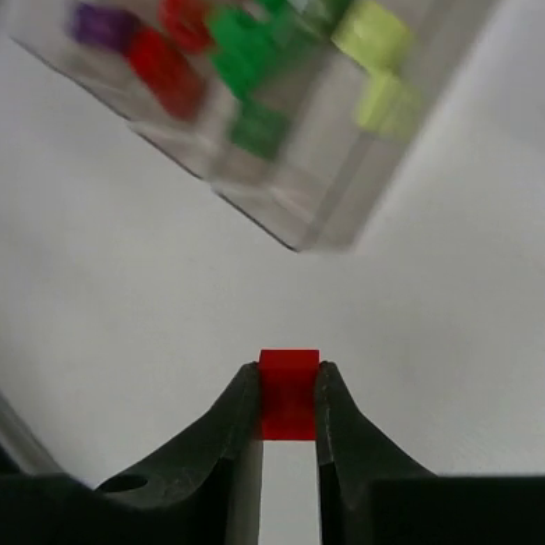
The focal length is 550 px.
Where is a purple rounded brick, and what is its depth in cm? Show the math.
Position in the image: (109, 28)
Edge pixels: (100, 46), (109, 7)
Size in the image = √((109 - 100)² + (46 - 7)²) = 40 px
True size ≈ 3.0 cm
Distance = focal length × true size / size in the image = 550 × 3.0 / 40 = 41.2 cm
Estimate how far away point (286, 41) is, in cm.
32.0
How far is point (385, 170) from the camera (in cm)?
34.0
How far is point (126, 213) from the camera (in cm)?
45.7
